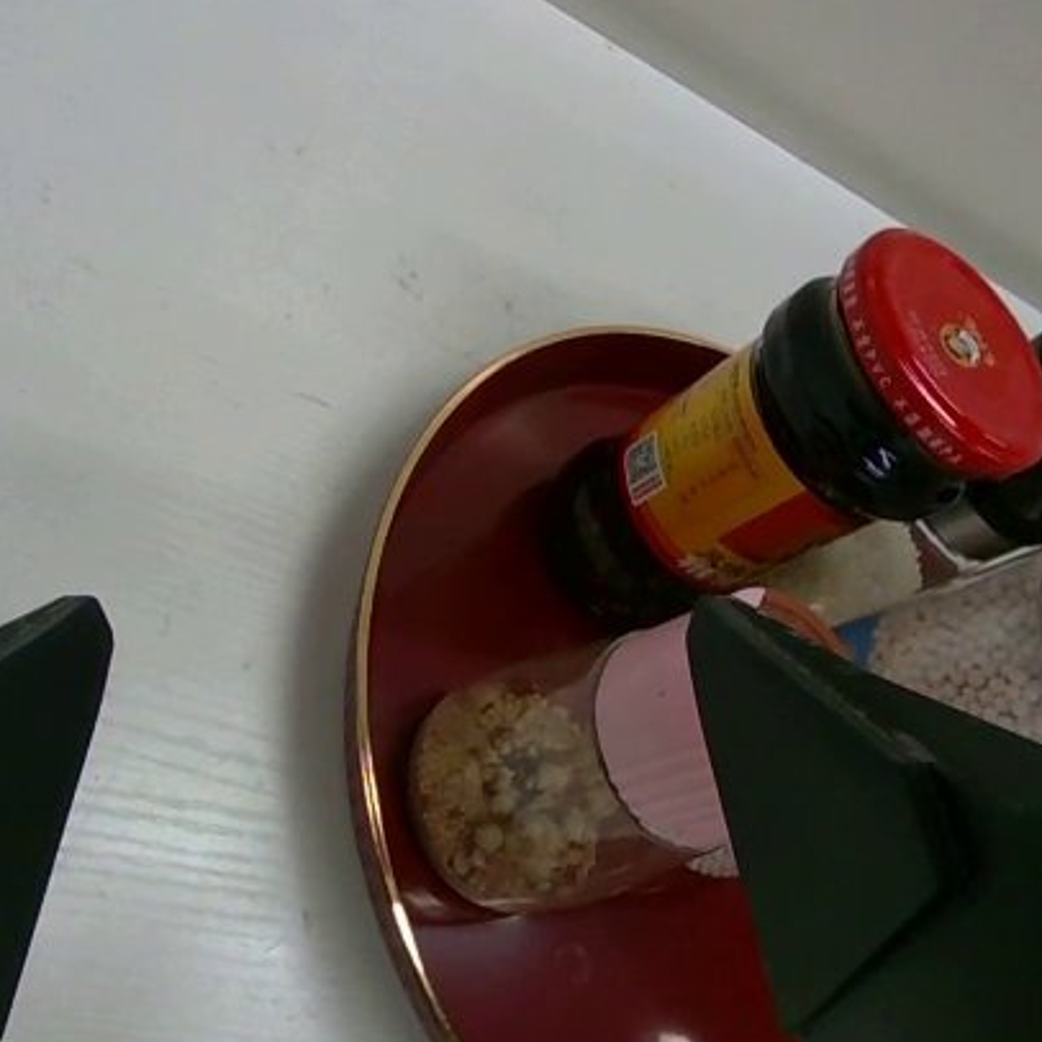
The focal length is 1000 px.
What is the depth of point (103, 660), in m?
0.155
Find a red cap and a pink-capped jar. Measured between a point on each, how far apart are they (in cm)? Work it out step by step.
Red cap: pixel (943, 352), depth ≈ 22.7 cm
Pink-capped jar: pixel (560, 771), depth ≈ 22.5 cm
Offset across the image ≈ 12.9 cm
Depth offset = 22.7 - 22.5 = 0.2 cm
Distance = sqrt(offset across the image^2 + depth offset^2) = sqrt(12.9^2 + 0.2^2) = 12.9 cm
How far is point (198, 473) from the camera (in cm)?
27.8
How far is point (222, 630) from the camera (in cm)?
26.3
